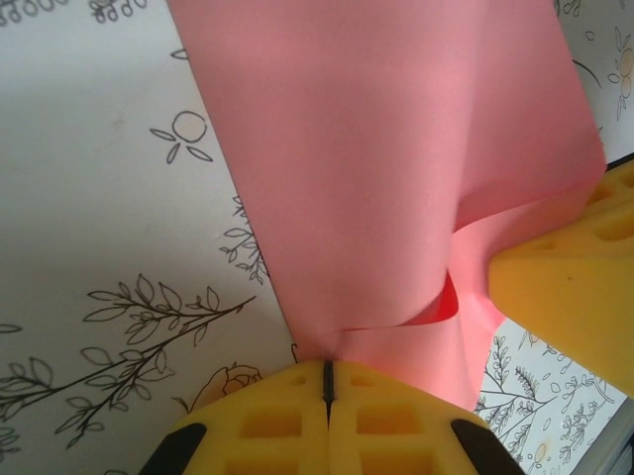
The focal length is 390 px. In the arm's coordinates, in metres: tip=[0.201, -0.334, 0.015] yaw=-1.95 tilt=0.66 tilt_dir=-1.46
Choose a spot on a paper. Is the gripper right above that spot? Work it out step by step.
Paper: at (386, 158)
Going straight down, the gripper lands at: (322, 375)
Error right in the picture ≈ 0.011 m
Error up in the picture ≈ 0.052 m
Picture right, in the arm's axes = (cos(yaw), sin(yaw)) = (cos(-1.95), sin(-1.95)) = (-0.370, -0.929)
Picture up, in the arm's axes = (-sin(yaw), cos(yaw)) = (0.929, -0.370)
Move = error right × picture right + error up × picture up = 0.011 × (-0.370, -0.929) + 0.052 × (0.929, -0.370) = (0.044, -0.029) m
Goal = tip + move = (0.201, -0.334) + (0.044, -0.029) = (0.245, -0.363) m
Length of the move = √(0.044² + (-0.029)²) = 0.053 m
Lined up (within 0.02 m)? 0.053 ≥ 0.02, so no
